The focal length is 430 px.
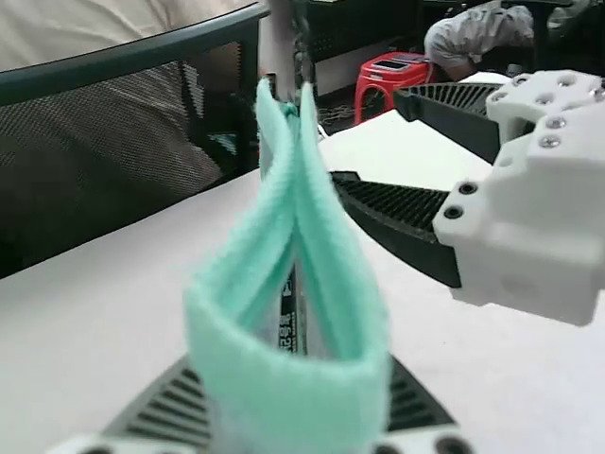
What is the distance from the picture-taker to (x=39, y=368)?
0.34 m

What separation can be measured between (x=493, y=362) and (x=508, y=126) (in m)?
0.18

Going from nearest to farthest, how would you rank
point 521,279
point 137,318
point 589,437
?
point 521,279, point 589,437, point 137,318

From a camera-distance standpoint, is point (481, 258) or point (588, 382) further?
point (588, 382)

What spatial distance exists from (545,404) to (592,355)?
2.11 inches

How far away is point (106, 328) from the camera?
0.36 meters

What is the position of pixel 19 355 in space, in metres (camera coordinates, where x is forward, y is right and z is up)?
(0.359, -0.237, -0.104)

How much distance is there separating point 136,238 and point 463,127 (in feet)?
1.23

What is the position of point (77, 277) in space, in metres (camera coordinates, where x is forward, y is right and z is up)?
(0.430, -0.225, -0.046)

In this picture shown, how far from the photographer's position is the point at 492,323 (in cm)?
31.2

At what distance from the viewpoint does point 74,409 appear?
0.30 m

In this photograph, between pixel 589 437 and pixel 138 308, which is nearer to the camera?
pixel 589 437

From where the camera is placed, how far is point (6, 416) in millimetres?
309

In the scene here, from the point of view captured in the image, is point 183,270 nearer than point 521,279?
No

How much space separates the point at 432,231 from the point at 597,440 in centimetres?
19.8

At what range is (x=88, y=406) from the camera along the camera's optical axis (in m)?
0.30

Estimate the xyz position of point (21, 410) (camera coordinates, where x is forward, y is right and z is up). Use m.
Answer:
(0.311, -0.205, -0.131)

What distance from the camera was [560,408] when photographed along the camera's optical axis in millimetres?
261

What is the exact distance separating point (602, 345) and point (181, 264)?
0.34m

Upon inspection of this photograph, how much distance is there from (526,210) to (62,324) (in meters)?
0.38

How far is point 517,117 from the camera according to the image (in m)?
0.16

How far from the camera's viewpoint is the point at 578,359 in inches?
11.18

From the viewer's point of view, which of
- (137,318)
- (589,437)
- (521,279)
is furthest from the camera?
(137,318)
